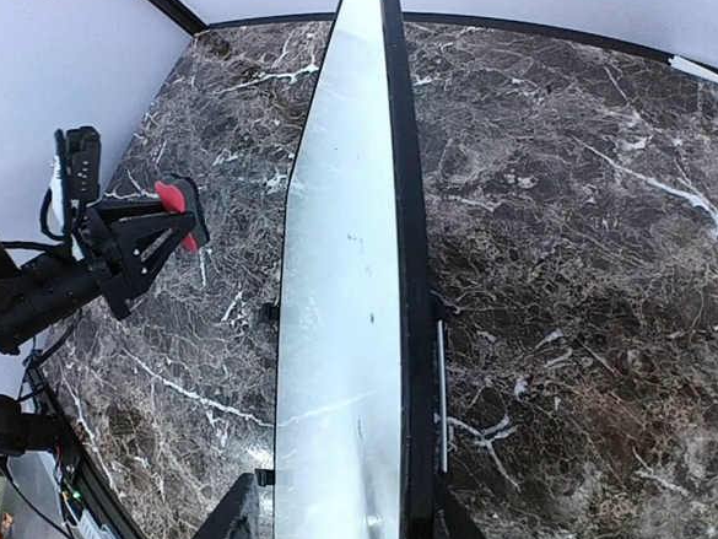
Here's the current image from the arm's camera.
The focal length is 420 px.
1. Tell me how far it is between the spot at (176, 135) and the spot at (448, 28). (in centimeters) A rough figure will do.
about 42 centimeters
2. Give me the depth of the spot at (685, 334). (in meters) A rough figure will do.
about 0.24 meters
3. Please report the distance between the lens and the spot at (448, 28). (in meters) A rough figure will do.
about 0.41 meters
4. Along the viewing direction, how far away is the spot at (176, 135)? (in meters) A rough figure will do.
about 0.58 meters
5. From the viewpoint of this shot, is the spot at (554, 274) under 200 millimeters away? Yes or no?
no
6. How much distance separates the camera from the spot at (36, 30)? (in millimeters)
about 469 millimeters
